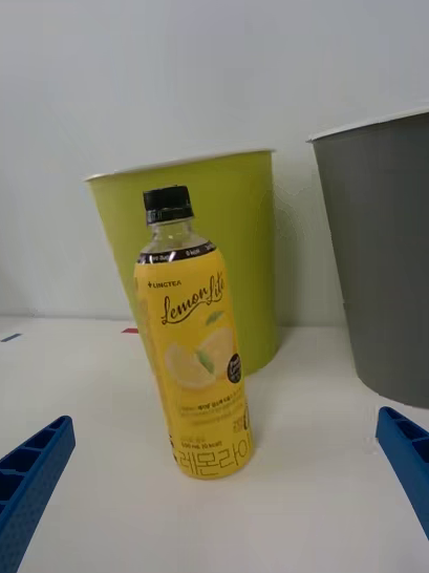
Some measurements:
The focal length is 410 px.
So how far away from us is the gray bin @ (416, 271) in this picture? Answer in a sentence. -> The gray bin @ (416, 271) is at a depth of 30.1 centimeters.
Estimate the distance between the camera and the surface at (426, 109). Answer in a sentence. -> The distance from the camera to the surface at (426, 109) comes out to 25.7 centimeters.
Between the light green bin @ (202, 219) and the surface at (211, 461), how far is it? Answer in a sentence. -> The vector from the surface at (211, 461) to the light green bin @ (202, 219) has a length of 20.7 centimeters.
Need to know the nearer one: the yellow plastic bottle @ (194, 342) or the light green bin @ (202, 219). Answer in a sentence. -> Looking at the yellow plastic bottle @ (194, 342) and the light green bin @ (202, 219), the camera sits closer to the yellow plastic bottle.
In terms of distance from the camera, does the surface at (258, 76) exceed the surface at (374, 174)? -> Yes
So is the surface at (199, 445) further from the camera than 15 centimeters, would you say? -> Yes
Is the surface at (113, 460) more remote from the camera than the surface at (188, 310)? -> Yes
